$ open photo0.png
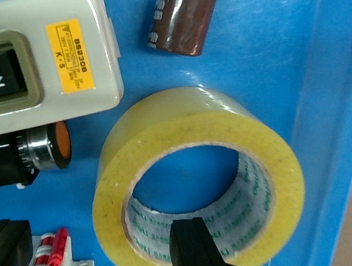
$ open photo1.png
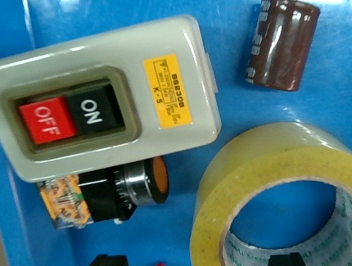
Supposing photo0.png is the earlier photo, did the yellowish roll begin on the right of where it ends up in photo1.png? no
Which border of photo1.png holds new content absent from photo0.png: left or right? left
